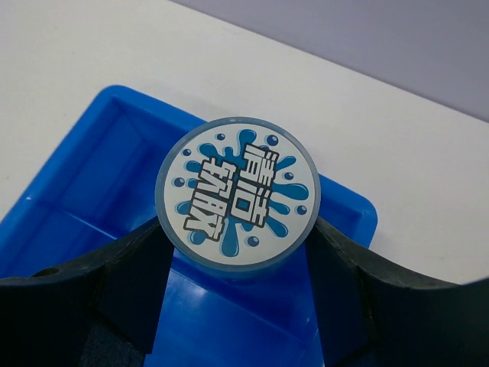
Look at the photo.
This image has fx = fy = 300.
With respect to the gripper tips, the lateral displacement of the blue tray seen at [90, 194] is 11.3 cm to the left.
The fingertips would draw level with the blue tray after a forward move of 5.2 cm.
